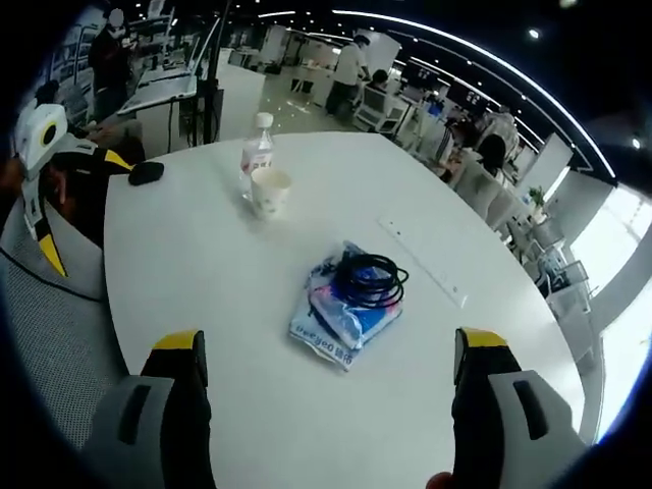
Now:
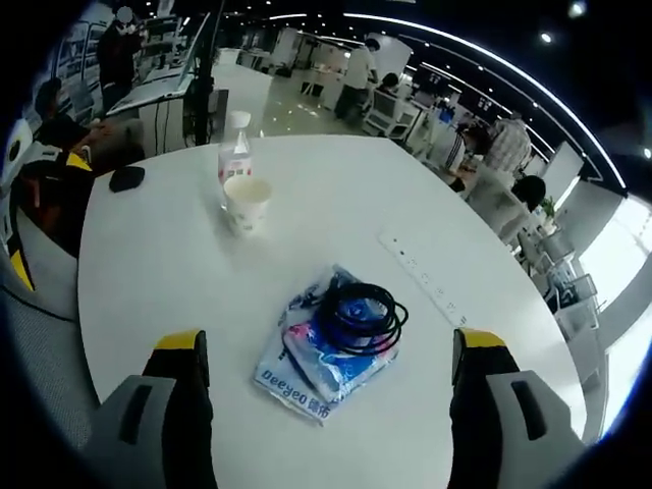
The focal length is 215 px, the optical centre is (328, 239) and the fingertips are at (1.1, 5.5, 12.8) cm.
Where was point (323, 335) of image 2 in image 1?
[342, 294]
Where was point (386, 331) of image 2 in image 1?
[392, 289]
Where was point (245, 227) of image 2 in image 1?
[269, 210]
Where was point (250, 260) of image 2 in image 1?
[274, 238]
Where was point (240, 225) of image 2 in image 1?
[265, 209]
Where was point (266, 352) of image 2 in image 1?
[296, 311]
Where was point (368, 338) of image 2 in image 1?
[378, 294]
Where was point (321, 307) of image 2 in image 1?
[338, 274]
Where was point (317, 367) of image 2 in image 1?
[340, 318]
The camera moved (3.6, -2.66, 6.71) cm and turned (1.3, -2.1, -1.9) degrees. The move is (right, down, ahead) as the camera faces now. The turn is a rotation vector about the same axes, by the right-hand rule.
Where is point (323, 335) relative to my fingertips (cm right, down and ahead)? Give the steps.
Same point in image 1: (342, 294)
Lens distortion: too large to triangulate
Estimated depth ≈ 23.4 cm
Right of the camera ≈ -0.6 cm
Down from the camera ≈ 11.2 cm
From the fingertips = (right, down, depth) - fingertips = (-0.6, 11.2, 23.4) - (1.1, 5.5, 12.8) = (-1.7, 5.7, 10.6) cm
Between the fingers? no
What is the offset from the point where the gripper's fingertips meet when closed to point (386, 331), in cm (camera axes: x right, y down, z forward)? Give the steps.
Same point in image 1: (392, 289)
Lens distortion: too large to triangulate
Estimated depth ≈ 24.2 cm
Right of the camera ≈ 7.2 cm
Down from the camera ≈ 11.4 cm
From the fingertips = (right, down, depth) - fingertips = (7.2, 11.4, 24.2) - (1.1, 5.5, 12.8) = (6.1, 5.9, 11.4) cm
Between the fingers? no
